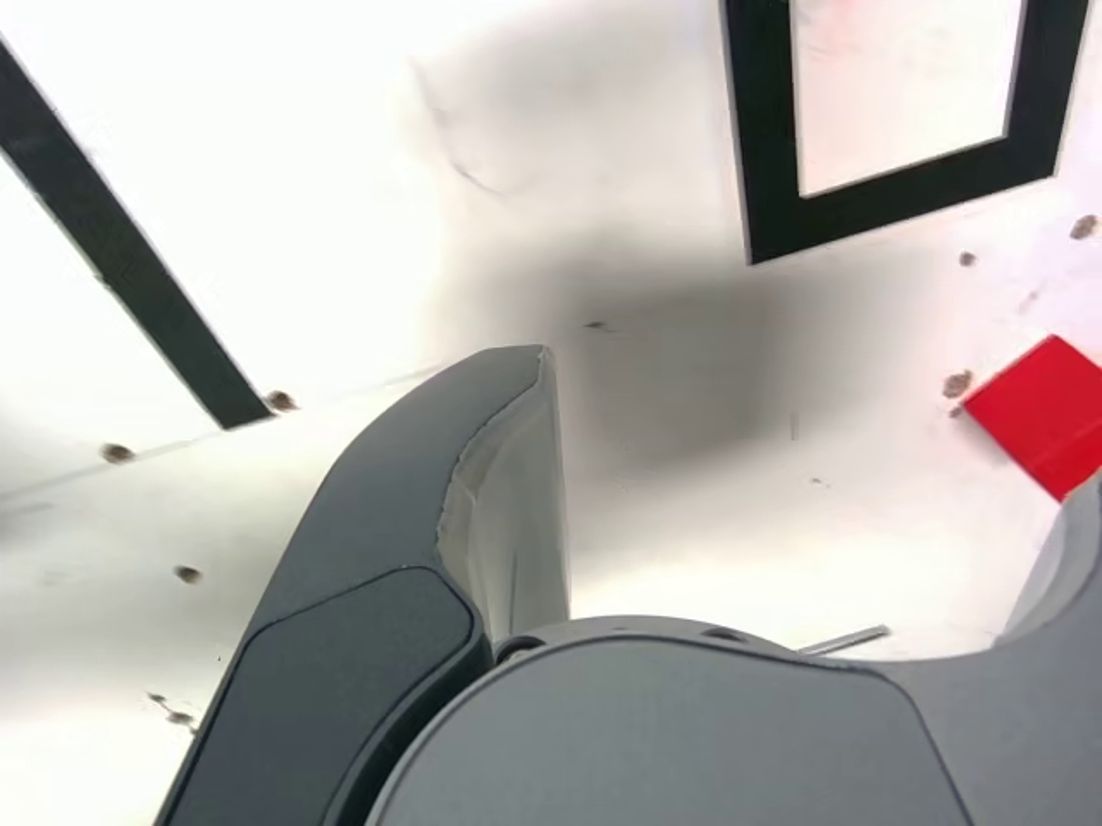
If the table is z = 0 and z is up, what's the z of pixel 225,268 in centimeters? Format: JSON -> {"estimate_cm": 0}
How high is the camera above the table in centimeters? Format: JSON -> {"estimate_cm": 19}
